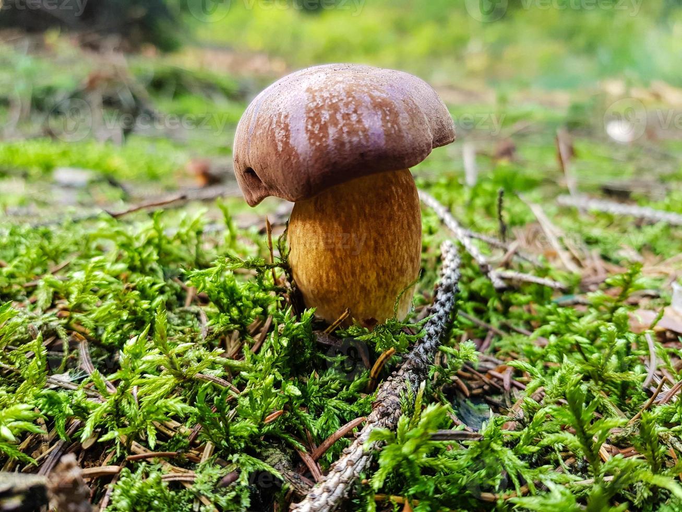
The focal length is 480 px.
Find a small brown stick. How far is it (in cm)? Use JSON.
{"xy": [552, 235], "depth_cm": 20.7}
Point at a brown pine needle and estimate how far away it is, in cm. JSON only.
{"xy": [336, 437], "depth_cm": 11.1}
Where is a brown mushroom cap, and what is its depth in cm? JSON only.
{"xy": [336, 129], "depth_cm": 10.6}
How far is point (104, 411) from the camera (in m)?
0.108
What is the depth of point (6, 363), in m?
0.121
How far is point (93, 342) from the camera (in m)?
0.134
